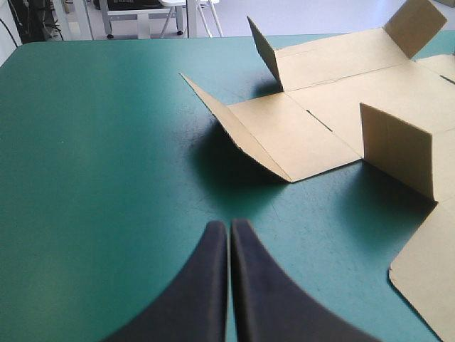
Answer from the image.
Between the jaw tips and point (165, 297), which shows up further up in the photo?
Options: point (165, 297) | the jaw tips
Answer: the jaw tips
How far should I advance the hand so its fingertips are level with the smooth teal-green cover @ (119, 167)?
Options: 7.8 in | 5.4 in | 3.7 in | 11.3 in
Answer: 11.3 in
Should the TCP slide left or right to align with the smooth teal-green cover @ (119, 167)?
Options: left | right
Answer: left
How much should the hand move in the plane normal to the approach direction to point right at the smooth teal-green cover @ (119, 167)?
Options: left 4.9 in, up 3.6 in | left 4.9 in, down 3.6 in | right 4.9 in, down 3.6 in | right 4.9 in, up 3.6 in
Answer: left 4.9 in, down 3.6 in
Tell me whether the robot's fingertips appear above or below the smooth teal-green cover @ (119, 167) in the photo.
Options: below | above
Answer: below
